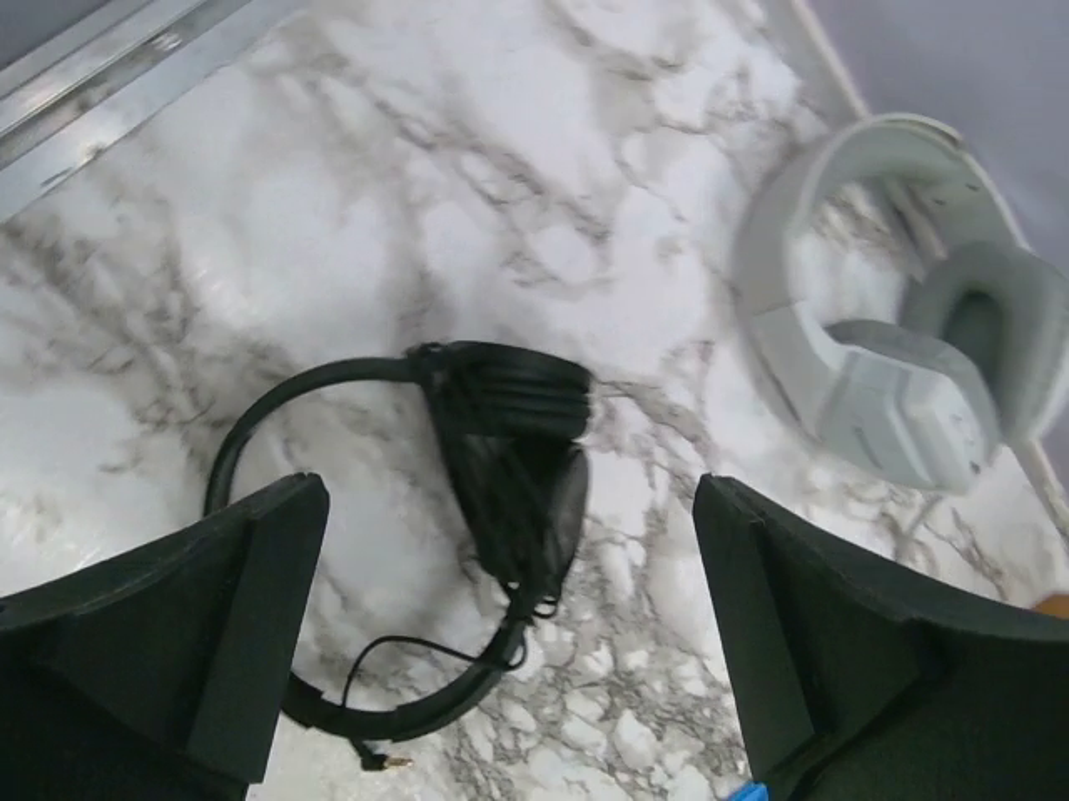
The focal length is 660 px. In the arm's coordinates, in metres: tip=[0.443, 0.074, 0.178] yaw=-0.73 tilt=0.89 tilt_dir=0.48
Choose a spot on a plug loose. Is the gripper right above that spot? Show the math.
Plug loose: pixel (388, 760)
Where the gripper would land: (380, 430)
Offset right in the picture ≈ 0.001 m
Offset up in the picture ≈ -0.159 m
Picture right, in the arm's axes = (cos(yaw), sin(yaw)) = (cos(-0.73), sin(-0.73)) = (0.745, -0.667)
Picture up, in the arm's axes = (-sin(yaw), cos(yaw)) = (0.667, 0.745)
Move = offset right · picture right + offset up · picture up = 0.001 · (0.745, -0.667) + (-0.159) · (0.667, 0.745) = (-0.105, -0.119) m
Target = tip + move = (0.443, 0.074) + (-0.105, -0.119) = (0.338, -0.045) m
Distance to move = √((-0.105)² + (-0.119)²) = 0.159 m
Lined up (within 0.02 m)? 0.159 ≥ 0.02, so no
